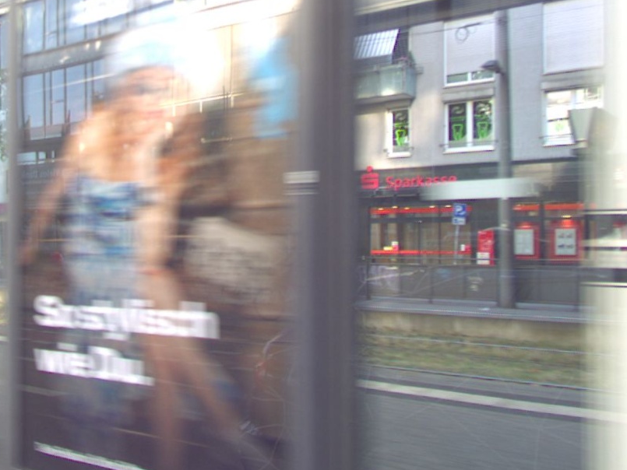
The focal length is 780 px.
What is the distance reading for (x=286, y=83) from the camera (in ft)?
7.13

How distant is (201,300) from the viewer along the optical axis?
55.3 ft

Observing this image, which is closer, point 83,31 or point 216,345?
point 83,31

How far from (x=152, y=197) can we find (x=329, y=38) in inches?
27.4

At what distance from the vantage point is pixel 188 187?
7.29ft

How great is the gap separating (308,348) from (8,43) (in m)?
9.53

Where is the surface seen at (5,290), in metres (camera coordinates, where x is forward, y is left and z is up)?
(19.97, 8.33, -1.49)

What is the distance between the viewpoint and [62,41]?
2.51m

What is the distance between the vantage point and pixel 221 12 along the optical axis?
85.4 inches

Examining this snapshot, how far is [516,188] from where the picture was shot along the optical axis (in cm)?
192

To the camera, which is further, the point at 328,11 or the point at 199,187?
the point at 199,187

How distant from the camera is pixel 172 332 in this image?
13.4m

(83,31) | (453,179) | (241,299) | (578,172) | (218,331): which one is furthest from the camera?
(241,299)

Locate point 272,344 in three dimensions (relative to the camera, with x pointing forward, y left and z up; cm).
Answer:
(1217, 66, -165)

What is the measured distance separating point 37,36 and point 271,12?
1.03 metres

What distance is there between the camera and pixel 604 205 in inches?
72.4

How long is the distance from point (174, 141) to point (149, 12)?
0.38m

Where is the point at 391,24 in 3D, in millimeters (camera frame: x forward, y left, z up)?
(2099, -192, 531)

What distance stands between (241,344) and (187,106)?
10.4 meters

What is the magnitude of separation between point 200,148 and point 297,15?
1.44 feet

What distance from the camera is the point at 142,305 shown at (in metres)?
17.3

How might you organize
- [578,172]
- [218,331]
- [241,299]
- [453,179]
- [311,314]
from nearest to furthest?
[578,172] → [453,179] → [218,331] → [311,314] → [241,299]

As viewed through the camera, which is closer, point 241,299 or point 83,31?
point 83,31
